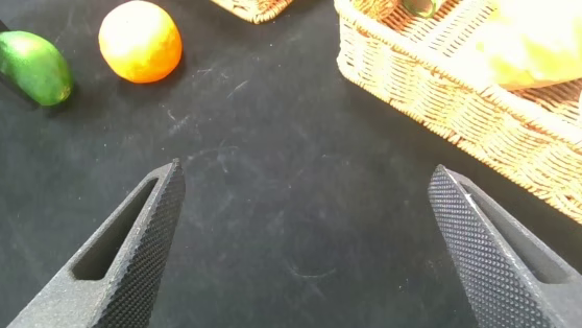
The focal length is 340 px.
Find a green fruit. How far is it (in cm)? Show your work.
Position in the image: (25, 56)
Edges: (15, 82), (49, 43)
Span in the image = √((49 - 15)² + (82 - 43)²) = 52 px
True span ≈ 5.1 cm
Depth = focal length · true span / span in the image = 340 · 5.1 / 52 = 33.3 cm
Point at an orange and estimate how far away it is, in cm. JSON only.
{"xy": [139, 34], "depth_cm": 30.0}
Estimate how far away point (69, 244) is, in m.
0.291
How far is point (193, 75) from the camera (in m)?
0.333
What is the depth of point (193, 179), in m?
0.291
